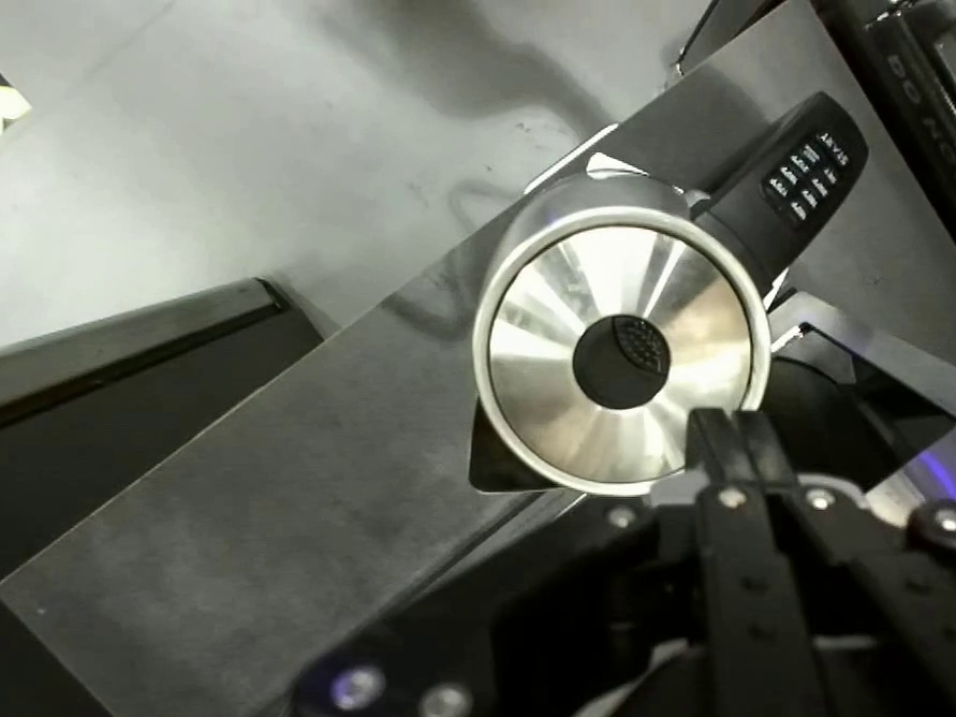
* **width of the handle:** 4cm
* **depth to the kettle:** 30cm
